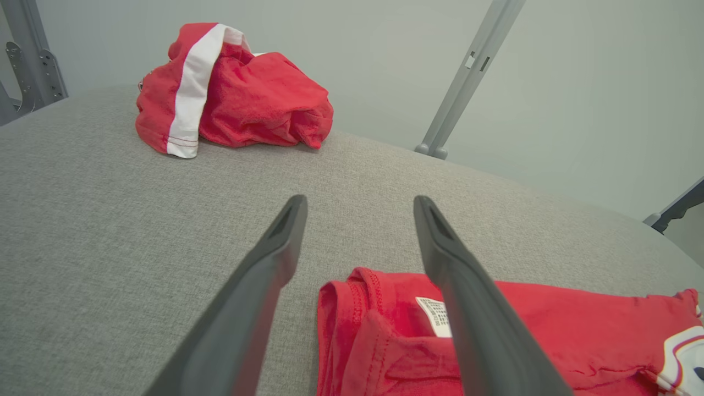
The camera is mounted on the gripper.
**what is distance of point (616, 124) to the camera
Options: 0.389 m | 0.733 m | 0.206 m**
0.733 m

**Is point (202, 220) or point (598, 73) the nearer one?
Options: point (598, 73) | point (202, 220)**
point (202, 220)

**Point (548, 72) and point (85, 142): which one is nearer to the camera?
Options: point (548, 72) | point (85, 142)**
point (85, 142)

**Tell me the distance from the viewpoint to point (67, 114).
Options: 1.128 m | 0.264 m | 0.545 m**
0.264 m

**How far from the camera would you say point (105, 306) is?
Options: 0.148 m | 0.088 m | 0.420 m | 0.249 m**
0.148 m

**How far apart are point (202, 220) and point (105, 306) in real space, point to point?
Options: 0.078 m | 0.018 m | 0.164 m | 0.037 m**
0.078 m

